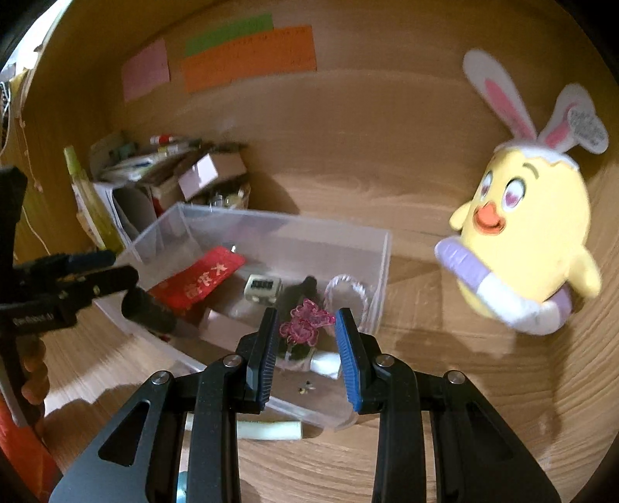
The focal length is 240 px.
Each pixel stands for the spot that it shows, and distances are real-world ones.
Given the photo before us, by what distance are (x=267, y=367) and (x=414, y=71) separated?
0.949 ft

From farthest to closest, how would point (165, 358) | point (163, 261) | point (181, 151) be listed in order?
point (181, 151), point (163, 261), point (165, 358)

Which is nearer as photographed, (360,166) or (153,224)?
(153,224)

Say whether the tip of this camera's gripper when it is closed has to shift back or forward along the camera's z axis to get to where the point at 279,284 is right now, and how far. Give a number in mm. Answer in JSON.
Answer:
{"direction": "forward", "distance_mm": 111}

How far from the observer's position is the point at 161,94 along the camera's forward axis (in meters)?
0.276

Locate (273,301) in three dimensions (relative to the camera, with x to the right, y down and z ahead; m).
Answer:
(-0.031, 0.044, 0.230)

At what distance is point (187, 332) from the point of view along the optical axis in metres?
0.187

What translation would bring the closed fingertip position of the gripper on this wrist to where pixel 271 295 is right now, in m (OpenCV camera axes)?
(-0.034, 0.001, 0.097)

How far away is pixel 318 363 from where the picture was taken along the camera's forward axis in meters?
0.168

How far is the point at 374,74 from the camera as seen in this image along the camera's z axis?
0.647ft

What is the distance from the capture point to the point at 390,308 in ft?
0.736

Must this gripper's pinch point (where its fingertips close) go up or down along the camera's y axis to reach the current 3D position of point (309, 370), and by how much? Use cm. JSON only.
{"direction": "down", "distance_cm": 5.3}

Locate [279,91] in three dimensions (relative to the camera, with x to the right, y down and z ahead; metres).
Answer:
(-0.032, -0.204, 0.244)

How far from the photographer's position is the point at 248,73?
234 millimetres

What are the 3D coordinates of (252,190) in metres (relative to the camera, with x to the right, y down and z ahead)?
(-0.083, -0.103, 0.356)

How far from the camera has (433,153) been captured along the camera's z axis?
233 mm

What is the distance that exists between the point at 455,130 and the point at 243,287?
303 millimetres

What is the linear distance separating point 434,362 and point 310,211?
259 millimetres

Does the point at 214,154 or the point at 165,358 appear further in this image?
the point at 214,154

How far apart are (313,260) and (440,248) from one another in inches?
5.17

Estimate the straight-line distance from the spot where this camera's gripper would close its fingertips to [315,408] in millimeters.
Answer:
87

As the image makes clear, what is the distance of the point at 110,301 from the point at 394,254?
33.1 cm

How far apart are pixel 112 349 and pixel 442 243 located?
1.259ft

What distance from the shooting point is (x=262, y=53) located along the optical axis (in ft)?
0.693

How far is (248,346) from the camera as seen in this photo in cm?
8.8

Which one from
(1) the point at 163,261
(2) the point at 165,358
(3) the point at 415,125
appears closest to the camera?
(2) the point at 165,358

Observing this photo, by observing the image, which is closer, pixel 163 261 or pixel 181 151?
pixel 163 261
